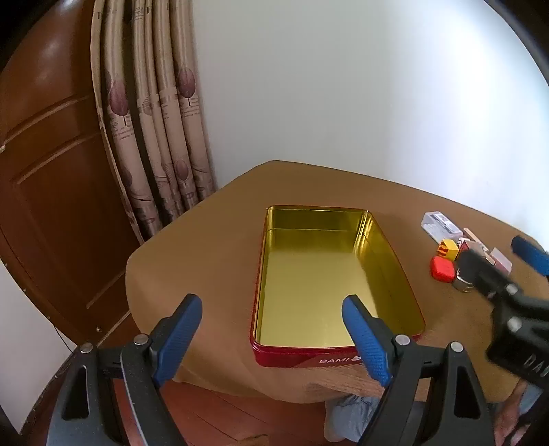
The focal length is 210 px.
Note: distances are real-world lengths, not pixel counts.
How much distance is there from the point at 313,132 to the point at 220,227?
0.436 meters

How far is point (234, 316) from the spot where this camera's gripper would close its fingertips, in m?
0.152

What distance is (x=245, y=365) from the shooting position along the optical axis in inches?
8.81

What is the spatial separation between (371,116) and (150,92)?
72.1cm

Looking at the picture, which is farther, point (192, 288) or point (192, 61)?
point (192, 61)

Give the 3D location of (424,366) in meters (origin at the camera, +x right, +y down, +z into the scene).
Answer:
(0.059, 0.051, 0.053)

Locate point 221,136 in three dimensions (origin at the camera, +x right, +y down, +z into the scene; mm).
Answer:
(-203, -399, 771)

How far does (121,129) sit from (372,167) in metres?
0.816

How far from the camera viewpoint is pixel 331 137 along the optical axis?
0.593 m

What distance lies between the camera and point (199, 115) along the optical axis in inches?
28.42

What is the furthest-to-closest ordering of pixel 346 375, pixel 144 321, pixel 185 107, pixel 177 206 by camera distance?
pixel 177 206, pixel 185 107, pixel 144 321, pixel 346 375

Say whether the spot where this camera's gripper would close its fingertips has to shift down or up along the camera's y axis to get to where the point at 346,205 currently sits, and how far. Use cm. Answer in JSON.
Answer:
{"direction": "up", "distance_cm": 10.4}

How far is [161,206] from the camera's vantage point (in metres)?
0.782

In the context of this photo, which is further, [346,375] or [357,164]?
[357,164]

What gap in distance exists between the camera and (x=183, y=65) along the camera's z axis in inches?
21.70

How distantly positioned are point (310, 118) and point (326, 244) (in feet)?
1.469

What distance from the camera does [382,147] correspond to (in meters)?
0.531

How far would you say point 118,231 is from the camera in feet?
2.322

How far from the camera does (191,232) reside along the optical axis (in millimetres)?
404

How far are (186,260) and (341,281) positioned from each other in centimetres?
25.2

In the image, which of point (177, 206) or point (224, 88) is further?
point (177, 206)

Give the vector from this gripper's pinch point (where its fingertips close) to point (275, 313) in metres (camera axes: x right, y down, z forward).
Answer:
(0.005, 0.064, 0.124)

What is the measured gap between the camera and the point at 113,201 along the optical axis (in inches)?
25.53

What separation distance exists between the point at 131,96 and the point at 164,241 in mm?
569

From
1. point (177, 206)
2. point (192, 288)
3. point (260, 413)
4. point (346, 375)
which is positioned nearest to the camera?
point (346, 375)

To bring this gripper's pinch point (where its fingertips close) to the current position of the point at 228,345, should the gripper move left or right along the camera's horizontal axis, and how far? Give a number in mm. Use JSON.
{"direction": "left", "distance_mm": 55}

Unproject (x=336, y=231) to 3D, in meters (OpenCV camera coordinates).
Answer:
(0.117, -0.007, 0.372)
